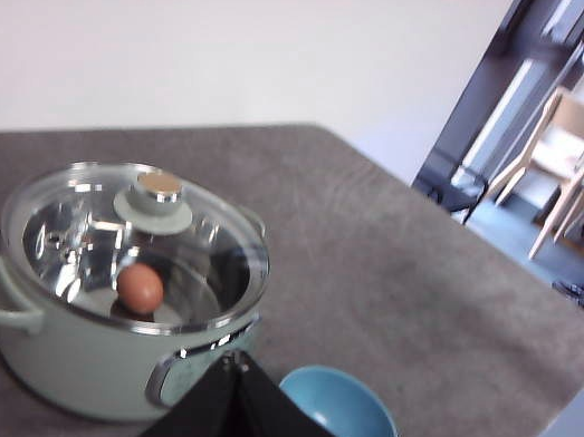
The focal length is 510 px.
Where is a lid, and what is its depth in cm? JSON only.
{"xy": [84, 221], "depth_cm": 51.8}
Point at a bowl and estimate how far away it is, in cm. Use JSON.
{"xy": [327, 394], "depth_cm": 50.7}
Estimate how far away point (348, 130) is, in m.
1.325
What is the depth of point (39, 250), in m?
0.458
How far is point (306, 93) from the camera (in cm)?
113.5
